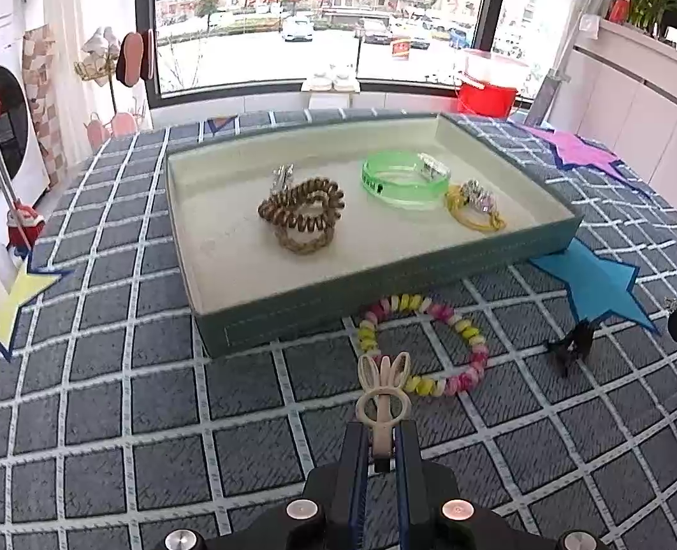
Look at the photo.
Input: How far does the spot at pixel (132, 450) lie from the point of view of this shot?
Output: 6.2 in
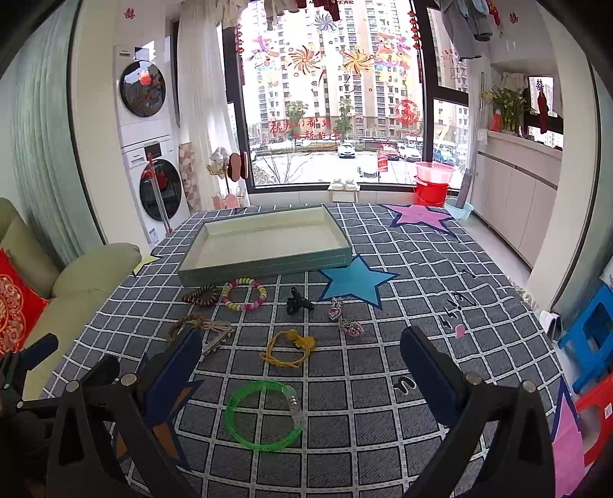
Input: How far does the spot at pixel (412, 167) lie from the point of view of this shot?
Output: 77.0 in
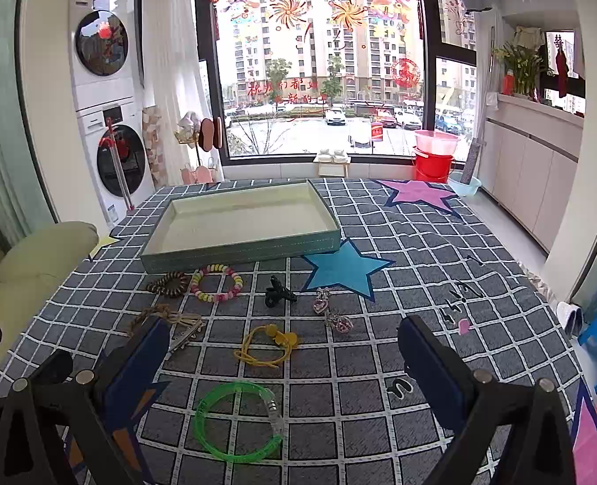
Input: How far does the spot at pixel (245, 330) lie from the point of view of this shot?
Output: 10.8 in
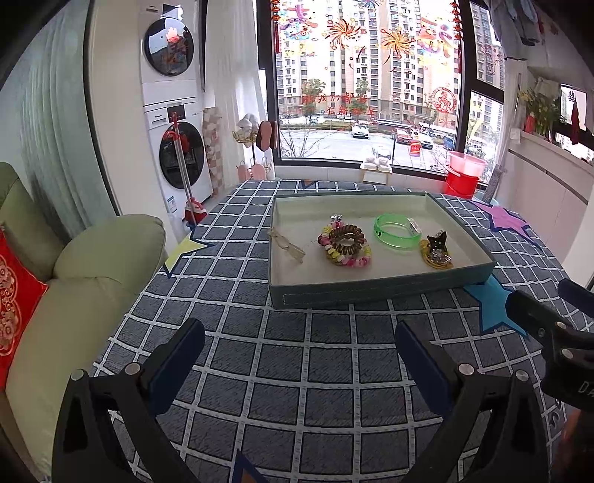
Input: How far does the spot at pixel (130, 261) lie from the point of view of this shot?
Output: 17.1 in
